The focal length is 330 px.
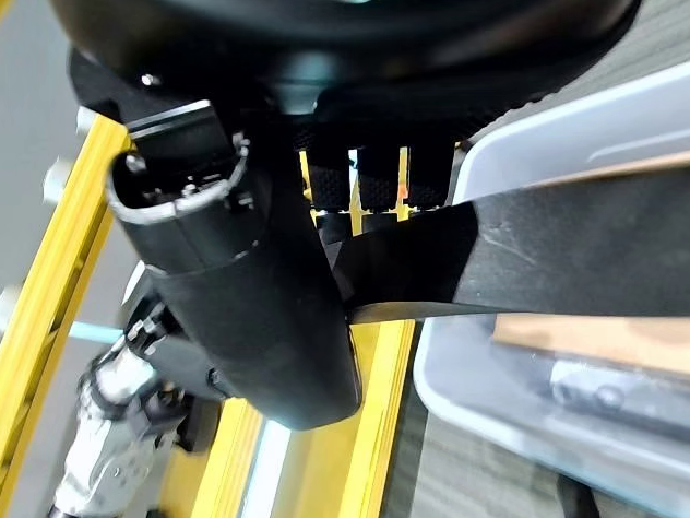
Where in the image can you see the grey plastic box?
(486, 416)

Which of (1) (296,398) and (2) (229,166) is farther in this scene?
(1) (296,398)

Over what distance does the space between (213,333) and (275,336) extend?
1.4 centimetres

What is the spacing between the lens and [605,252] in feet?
0.198

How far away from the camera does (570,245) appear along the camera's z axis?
6.4 cm

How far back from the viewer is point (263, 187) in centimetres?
6.4

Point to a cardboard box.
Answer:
[607,346]

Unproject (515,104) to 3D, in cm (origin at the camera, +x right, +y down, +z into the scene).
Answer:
(3.4, -3.1, 6.6)

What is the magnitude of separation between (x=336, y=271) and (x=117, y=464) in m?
0.316

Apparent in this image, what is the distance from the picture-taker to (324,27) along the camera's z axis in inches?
1.93

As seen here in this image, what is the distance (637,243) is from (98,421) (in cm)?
36.5

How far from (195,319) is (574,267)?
0.254ft

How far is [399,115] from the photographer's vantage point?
6.9cm

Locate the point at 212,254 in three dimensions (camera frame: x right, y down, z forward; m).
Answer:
(-0.025, -0.001, 0.061)

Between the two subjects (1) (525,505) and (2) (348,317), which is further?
(1) (525,505)

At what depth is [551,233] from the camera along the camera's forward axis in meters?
0.067

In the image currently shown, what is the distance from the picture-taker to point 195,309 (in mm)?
70

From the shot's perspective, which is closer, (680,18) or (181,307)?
(181,307)

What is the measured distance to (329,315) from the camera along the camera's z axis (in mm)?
85
